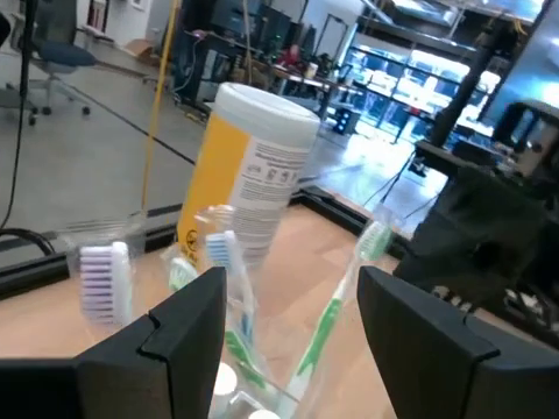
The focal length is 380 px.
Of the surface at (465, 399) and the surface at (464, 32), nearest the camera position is the surface at (465, 399).
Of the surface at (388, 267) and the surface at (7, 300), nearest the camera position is the surface at (7, 300).
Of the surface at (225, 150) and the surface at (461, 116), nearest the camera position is the surface at (225, 150).
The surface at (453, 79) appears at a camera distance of 491.9 centimetres.
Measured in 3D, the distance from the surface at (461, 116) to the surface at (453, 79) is 421.6 centimetres.
